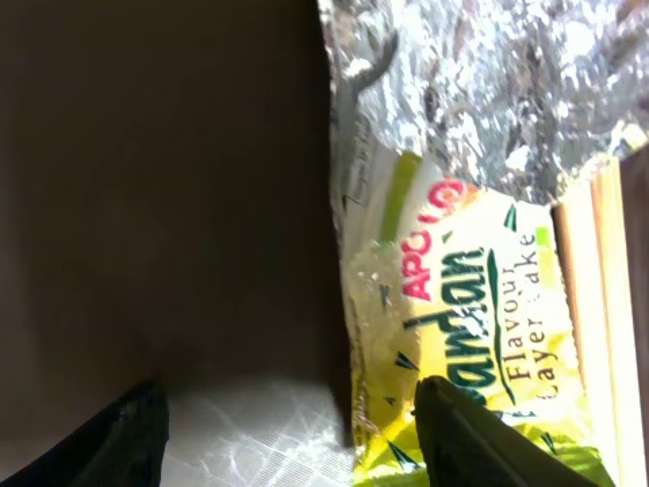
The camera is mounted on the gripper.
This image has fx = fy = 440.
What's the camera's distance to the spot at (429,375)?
0.10 meters.

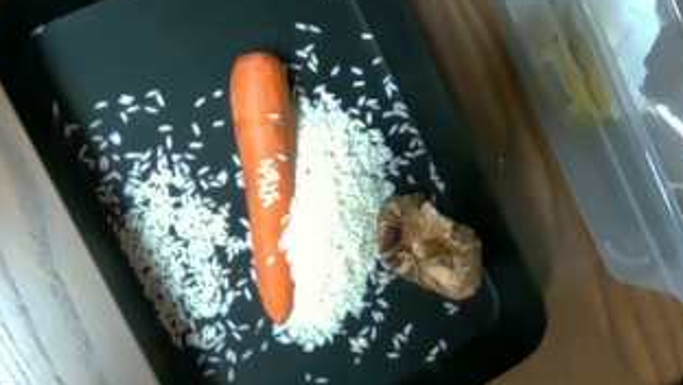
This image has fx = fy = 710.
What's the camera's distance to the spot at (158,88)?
0.37 meters.

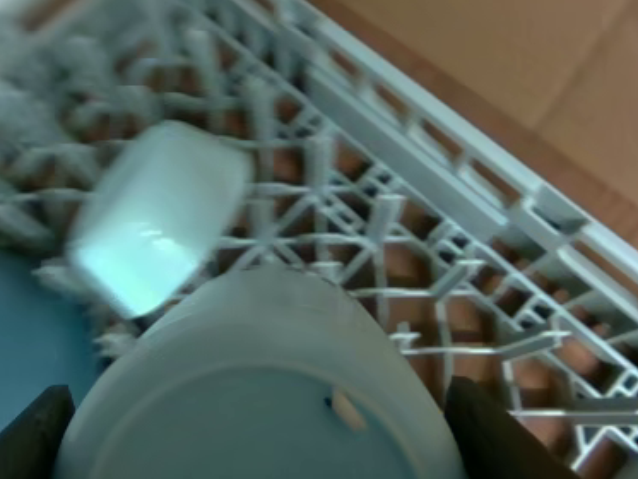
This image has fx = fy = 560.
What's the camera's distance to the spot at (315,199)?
0.39 meters.

